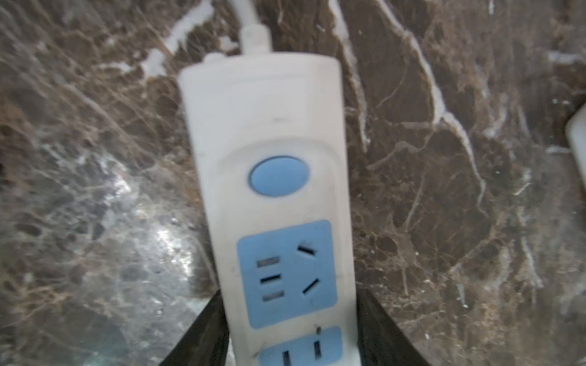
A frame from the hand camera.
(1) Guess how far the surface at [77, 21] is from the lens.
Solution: About 0.073 m.
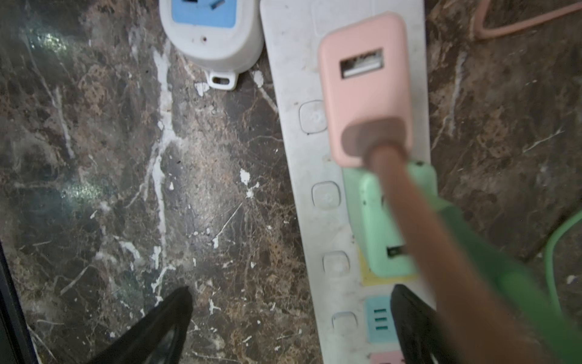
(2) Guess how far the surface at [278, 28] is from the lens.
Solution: About 0.103 m.
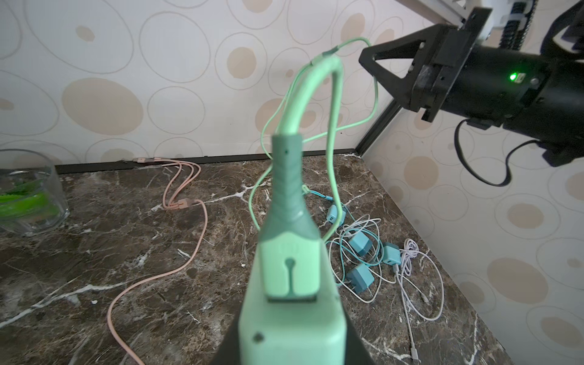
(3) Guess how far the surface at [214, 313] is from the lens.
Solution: About 0.319 m.
